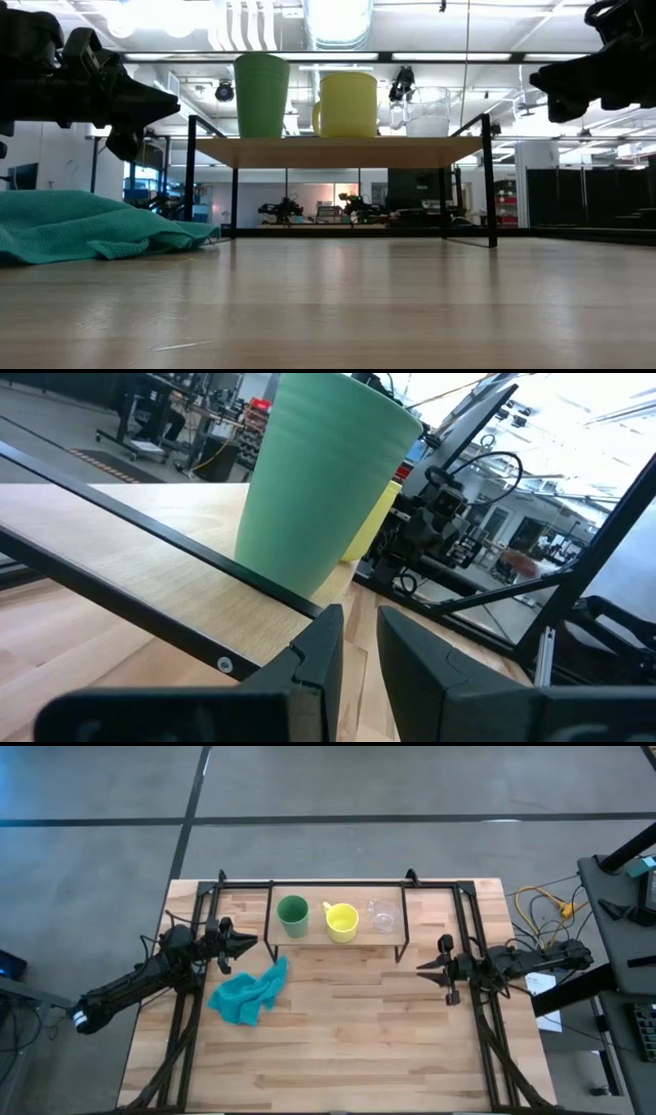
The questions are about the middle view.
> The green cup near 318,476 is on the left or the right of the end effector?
Left, judging by the image.
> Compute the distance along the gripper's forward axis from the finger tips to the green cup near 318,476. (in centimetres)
Estimated 8 cm.
